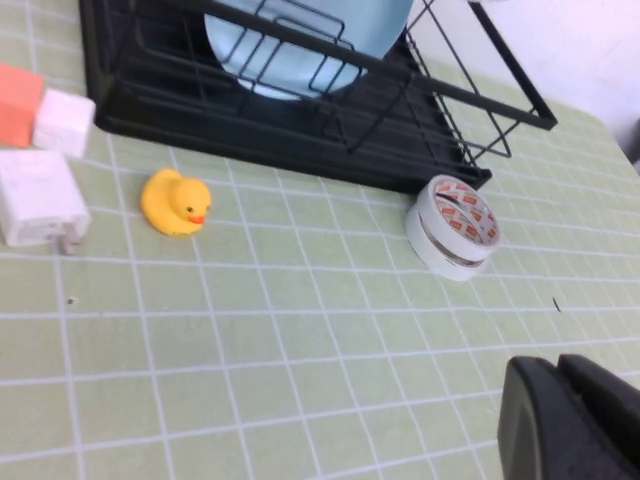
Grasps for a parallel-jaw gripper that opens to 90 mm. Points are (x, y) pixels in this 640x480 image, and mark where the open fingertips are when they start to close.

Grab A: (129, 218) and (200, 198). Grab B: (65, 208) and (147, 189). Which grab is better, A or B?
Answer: A

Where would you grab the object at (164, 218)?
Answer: [[129, 169], [213, 247]]

